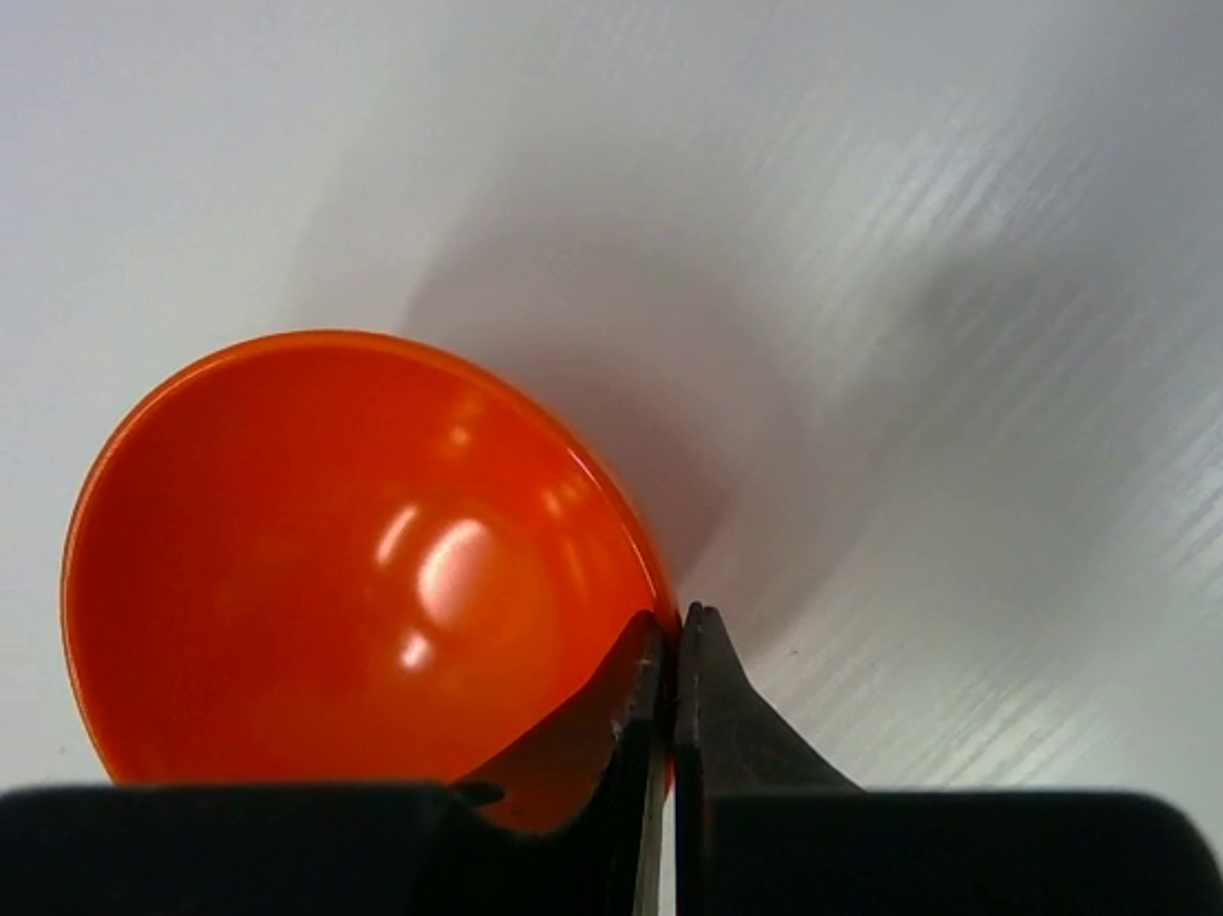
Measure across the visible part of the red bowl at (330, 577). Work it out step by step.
Physical span ≈ 10.4 cm
Opposite edges: (65, 556), (654, 556)
Span in pixels = 654 - 65 = 589 px
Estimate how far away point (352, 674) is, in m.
0.187
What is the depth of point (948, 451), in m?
0.176
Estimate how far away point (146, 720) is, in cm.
16.4
